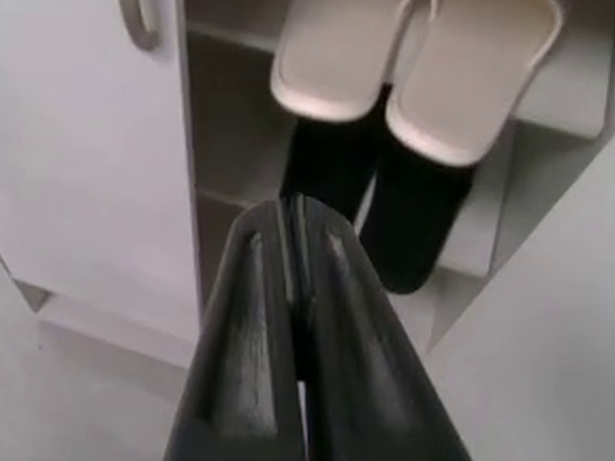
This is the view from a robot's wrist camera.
Q1. How much is the distance from the surface at (x=468, y=212) to the black slippers @ (x=383, y=216) (centimeters)? Leave out the unit.
A1. 10

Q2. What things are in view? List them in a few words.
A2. Slippers, white cabinet with shelves, door handle, gripper, floor

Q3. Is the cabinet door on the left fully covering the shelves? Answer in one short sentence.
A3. No, the shelves are open to view.

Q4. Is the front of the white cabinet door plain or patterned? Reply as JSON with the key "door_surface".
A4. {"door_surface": "plain"}

